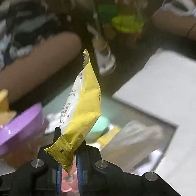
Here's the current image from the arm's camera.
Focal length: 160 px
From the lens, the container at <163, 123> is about 27.1 centimeters away.
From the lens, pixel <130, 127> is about 20.4 centimeters away.
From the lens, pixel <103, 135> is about 36.3 centimeters away.
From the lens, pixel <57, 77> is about 85.8 centimeters away.
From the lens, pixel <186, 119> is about 39.1 centimeters away.
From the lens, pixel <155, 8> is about 100.6 centimeters away.
